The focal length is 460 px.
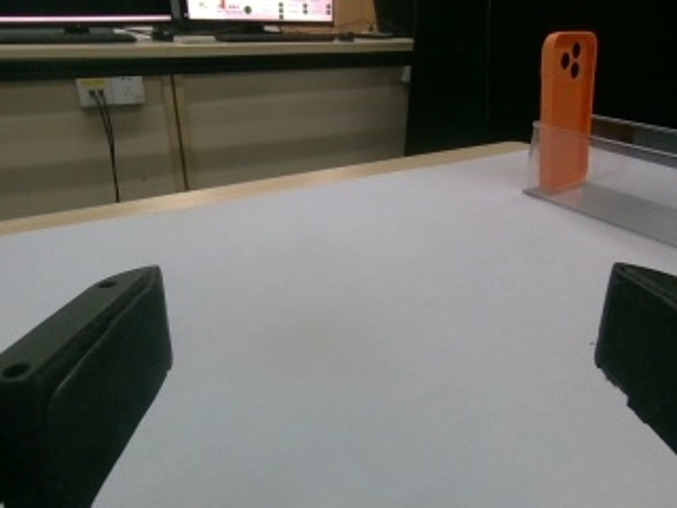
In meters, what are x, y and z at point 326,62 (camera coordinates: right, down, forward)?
(-0.033, -0.526, 1.260)

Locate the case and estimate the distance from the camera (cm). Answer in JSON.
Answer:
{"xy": [568, 109], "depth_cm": 46.2}

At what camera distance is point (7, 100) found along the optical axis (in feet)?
3.897

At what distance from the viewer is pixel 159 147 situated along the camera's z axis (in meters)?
1.454

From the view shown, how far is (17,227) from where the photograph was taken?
17.12 inches

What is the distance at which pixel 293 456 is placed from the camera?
193 millimetres

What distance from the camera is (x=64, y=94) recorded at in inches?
49.14

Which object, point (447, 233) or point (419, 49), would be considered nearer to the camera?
point (447, 233)

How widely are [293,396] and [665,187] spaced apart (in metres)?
0.344

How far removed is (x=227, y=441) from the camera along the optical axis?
198 mm

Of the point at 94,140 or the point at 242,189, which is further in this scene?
the point at 94,140

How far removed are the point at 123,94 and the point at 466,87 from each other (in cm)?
108.2

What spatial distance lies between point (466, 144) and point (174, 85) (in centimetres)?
100.4

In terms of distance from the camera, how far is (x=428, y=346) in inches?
10.22

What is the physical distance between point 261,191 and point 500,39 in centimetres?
128.2

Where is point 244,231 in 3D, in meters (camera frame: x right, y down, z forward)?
(-0.080, -0.019, 0.388)

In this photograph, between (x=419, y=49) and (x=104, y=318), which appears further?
(x=419, y=49)

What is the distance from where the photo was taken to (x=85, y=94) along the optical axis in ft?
4.135
